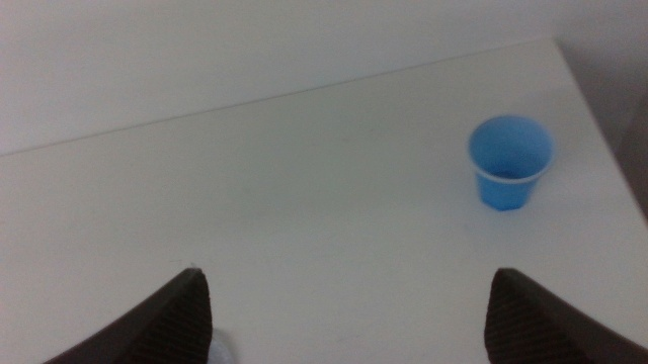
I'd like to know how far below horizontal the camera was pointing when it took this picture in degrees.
54
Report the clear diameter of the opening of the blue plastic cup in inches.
2
